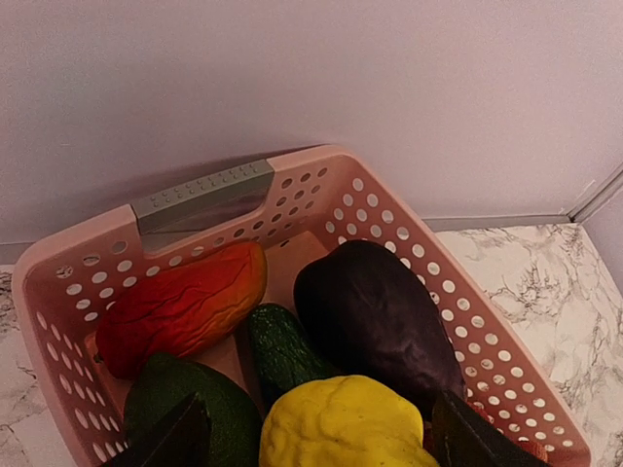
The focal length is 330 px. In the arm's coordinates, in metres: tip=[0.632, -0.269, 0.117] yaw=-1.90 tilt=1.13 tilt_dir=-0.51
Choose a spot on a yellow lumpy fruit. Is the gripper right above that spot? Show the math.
Yellow lumpy fruit: at (341, 423)
Going straight down, the gripper lands at: (301, 417)
Gap right in the image ≈ 0.012 m
Gap up in the image ≈ -0.003 m
Image right, in the arm's axes = (cos(yaw), sin(yaw)) = (cos(-1.90), sin(-1.90)) = (-0.323, -0.946)
Image up, in the arm's axes = (-sin(yaw), cos(yaw)) = (0.946, -0.323)
Move = gap right · image right + gap up · image up = 0.012 · (-0.323, -0.946) + (-0.003) · (0.946, -0.323) = (-0.007, -0.010) m
Target = tip + move = (0.632, -0.269) + (-0.007, -0.010) = (0.625, -0.279) m
Length of the move = √((-0.007)² + (-0.010)²) = 0.012 m
Lined up (within 0.02 m)? 0.012 < 0.02, so yes
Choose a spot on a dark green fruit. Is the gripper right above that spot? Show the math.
Dark green fruit: at (282, 350)
Going straight down, the gripper lands at: (301, 417)
Gap right in the image ≈ 0.001 m
Gap up in the image ≈ 0.040 m
Image right, in the arm's axes = (cos(yaw), sin(yaw)) = (cos(-1.90), sin(-1.90)) = (-0.323, -0.946)
Image up, in the arm's axes = (-sin(yaw), cos(yaw)) = (0.946, -0.323)
Move = gap right · image right + gap up · image up = 0.001 · (-0.323, -0.946) + 0.040 · (0.946, -0.323) = (0.038, -0.014) m
Target = tip + move = (0.632, -0.269) + (0.038, -0.014) = (0.670, -0.283) m
Length of the move = √(0.038² + (-0.014)²) = 0.040 m
Lined up (within 0.02 m)? 0.040 ≥ 0.02, so no
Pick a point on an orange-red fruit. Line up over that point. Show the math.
Orange-red fruit: at (185, 306)
Going straight down, the gripper lands at: (301, 417)
Gap right in the image ≈ -0.052 m
Gap up in the image ≈ 0.053 m
Image right, in the arm's axes = (cos(yaw), sin(yaw)) = (cos(-1.90), sin(-1.90)) = (-0.323, -0.946)
Image up, in the arm's axes = (-sin(yaw), cos(yaw)) = (0.946, -0.323)
Move = gap right · image right + gap up · image up = -0.052 · (-0.323, -0.946) + 0.053 · (0.946, -0.323) = (0.067, 0.032) m
Target = tip + move = (0.632, -0.269) + (0.067, 0.032) = (0.699, -0.237) m
Length of the move = √(0.067² + 0.032²) = 0.074 m
Lined up to begin with (within 0.02 m)? 0.074 ≥ 0.02, so no
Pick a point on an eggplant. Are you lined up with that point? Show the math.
Eggplant: at (375, 311)
Going straight down, the gripper lands at: (301, 417)
Gap right in the image ≈ 0.043 m
Gap up in the image ≈ 0.057 m
Image right, in the arm's axes = (cos(yaw), sin(yaw)) = (cos(-1.90), sin(-1.90)) = (-0.323, -0.946)
Image up, in the arm's axes = (-sin(yaw), cos(yaw)) = (0.946, -0.323)
Move = gap right · image right + gap up · image up = 0.043 · (-0.323, -0.946) + 0.057 · (0.946, -0.323) = (0.040, -0.059) m
Target = tip + move = (0.632, -0.269) + (0.040, -0.059) = (0.672, -0.328) m
Length of the move = √(0.040² + (-0.059)²) = 0.071 m
Lined up (within 0.02 m)? 0.071 ≥ 0.02, so no
